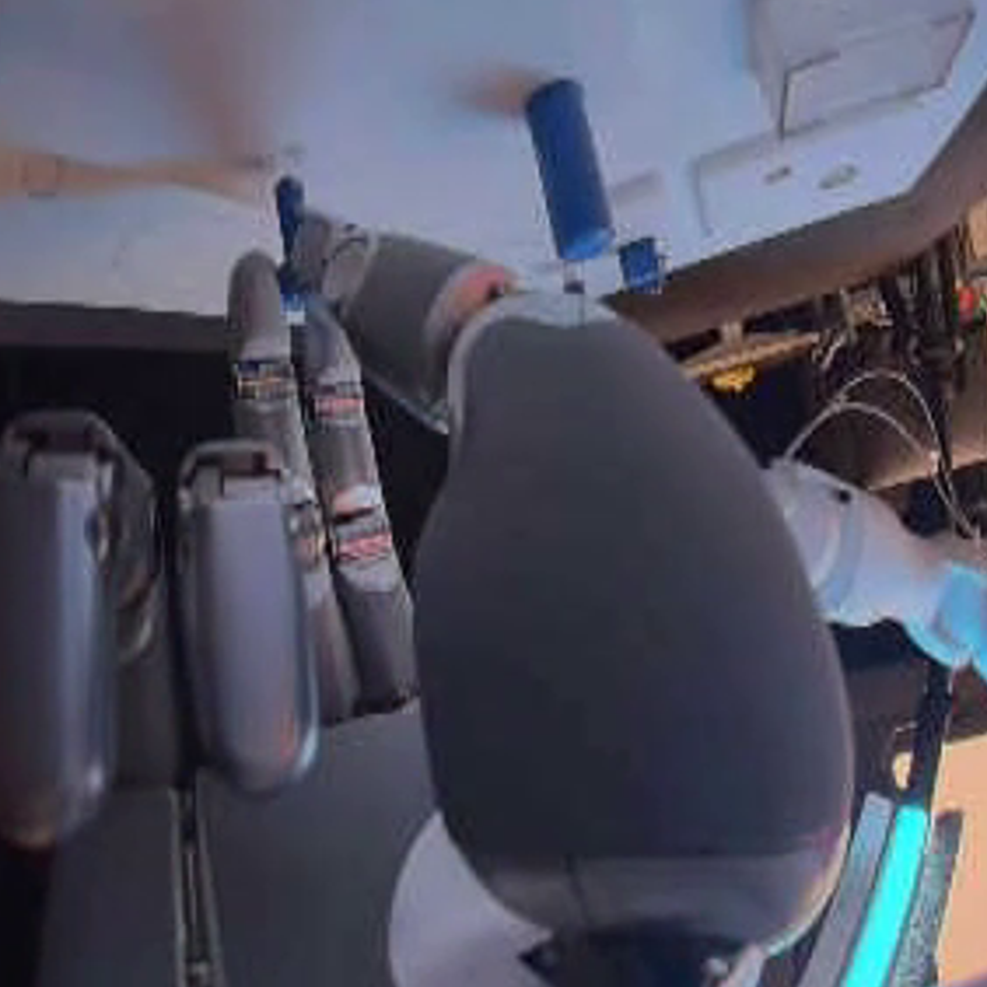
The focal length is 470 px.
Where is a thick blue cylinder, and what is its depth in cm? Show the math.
Position in the image: (568, 155)
Endpoints: (550, 82), (588, 256)
Span in pixels = sqrt((588 - 550)**2 + (256 - 82)**2) = 178 px
Real span ~ 4.4 cm
Depth = focal length * real span / span in pixels = 470 * 4.4 / 178 = 11.6 cm
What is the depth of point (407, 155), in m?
0.152
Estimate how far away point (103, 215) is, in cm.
12.8
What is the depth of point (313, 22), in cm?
9.3
